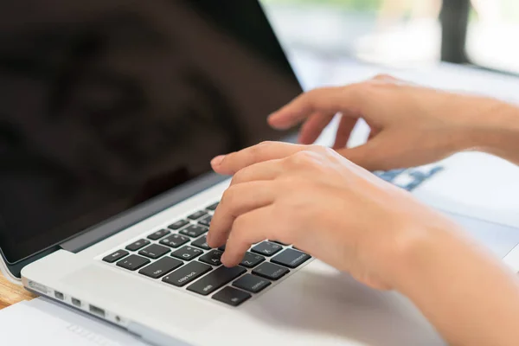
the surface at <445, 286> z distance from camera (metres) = 0.492
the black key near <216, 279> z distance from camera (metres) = 0.562
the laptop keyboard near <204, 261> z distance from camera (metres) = 0.584
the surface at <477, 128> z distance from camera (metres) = 0.682
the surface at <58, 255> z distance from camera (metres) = 0.602
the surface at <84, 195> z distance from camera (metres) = 0.628
